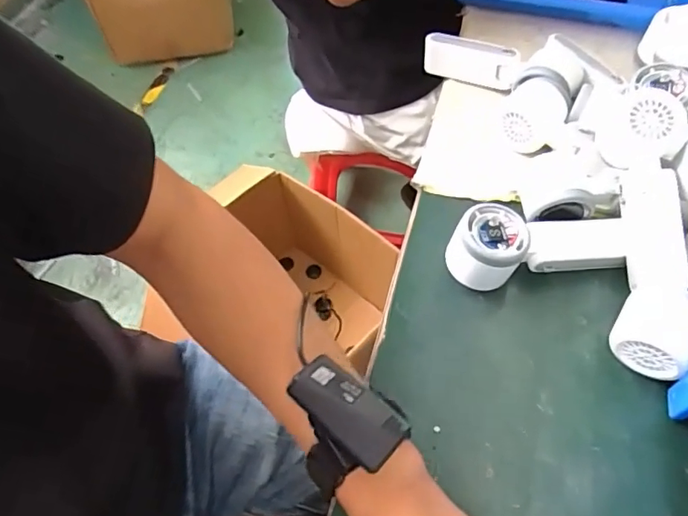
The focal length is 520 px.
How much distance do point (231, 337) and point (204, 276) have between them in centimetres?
4.6

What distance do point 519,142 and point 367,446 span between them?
34.8cm

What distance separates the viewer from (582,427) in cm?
38.7

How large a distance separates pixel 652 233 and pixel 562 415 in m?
0.173

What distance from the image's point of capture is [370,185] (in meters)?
1.447

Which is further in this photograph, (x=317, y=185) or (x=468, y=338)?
(x=317, y=185)

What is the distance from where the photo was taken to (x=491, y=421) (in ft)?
1.279

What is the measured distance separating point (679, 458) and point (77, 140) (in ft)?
1.492

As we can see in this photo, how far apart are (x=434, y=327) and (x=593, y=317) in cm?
13.3

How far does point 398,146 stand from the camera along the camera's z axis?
31.56 inches

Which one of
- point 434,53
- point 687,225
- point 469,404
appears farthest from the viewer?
point 434,53

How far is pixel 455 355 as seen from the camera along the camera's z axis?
1.379ft

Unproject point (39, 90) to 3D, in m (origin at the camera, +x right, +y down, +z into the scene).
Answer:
(-0.161, -0.089, 0.280)

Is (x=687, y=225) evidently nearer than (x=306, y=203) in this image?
Yes

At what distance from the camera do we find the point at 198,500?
1.631 feet

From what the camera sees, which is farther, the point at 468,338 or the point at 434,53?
the point at 434,53

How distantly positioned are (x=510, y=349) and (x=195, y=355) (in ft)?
1.128

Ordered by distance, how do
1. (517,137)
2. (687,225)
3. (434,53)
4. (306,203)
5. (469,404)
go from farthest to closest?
1. (306,203)
2. (434,53)
3. (517,137)
4. (687,225)
5. (469,404)

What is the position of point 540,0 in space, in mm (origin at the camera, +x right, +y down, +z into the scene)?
(234, -306, 612)

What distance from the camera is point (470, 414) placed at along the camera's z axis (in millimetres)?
393

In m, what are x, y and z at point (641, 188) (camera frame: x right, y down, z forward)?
(0.252, -0.059, 0.435)

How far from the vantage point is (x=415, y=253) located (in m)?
0.470

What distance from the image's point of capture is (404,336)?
17.02 inches
